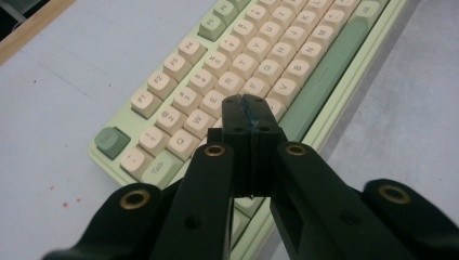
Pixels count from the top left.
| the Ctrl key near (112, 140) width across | 2 cm. |
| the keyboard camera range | 18 cm. |
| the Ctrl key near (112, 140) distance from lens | 16 cm. |
